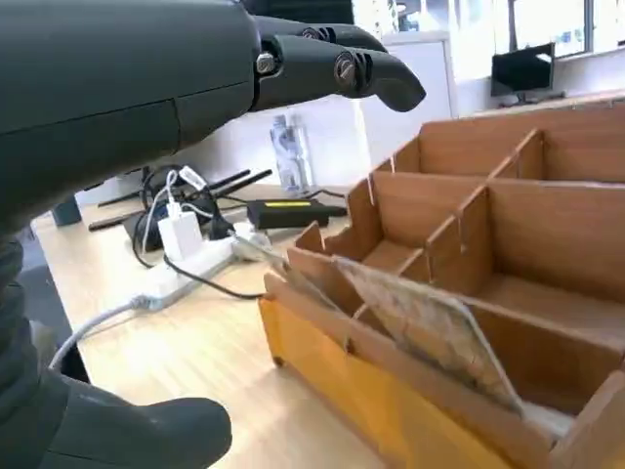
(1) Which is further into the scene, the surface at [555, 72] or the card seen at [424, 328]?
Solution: the surface at [555, 72]
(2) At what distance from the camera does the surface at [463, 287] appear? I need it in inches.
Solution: 8.5 inches
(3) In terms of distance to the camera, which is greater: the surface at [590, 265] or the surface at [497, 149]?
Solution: the surface at [497, 149]
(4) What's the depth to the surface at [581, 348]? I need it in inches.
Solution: 4.8 inches
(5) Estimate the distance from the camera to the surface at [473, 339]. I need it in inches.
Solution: 4.0 inches
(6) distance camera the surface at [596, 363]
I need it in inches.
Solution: 4.8 inches
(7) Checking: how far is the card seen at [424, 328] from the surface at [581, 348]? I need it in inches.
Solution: 1.9 inches
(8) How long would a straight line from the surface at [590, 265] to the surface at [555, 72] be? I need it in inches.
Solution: 100.2 inches
